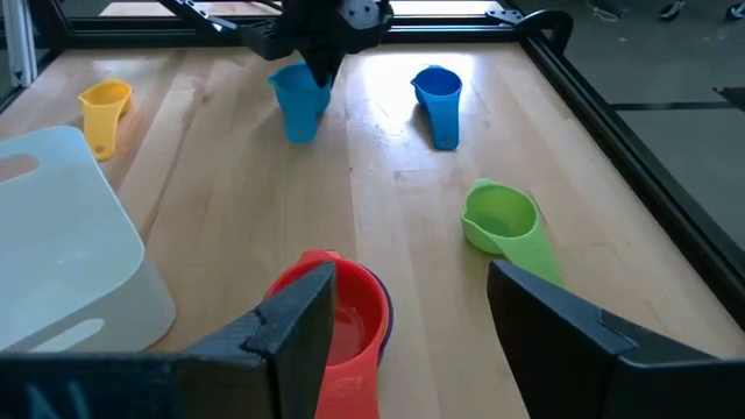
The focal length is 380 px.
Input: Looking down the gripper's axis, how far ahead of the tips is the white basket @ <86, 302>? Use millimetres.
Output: approx. 80mm
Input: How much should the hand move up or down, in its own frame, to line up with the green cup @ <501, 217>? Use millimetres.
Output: down 74mm
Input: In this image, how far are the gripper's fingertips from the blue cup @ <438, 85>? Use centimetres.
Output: approx. 43.3cm
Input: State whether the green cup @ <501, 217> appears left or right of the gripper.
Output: right
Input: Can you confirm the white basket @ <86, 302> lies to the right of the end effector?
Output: no
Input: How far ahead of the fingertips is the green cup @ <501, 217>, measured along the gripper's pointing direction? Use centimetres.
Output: approx. 23.5cm
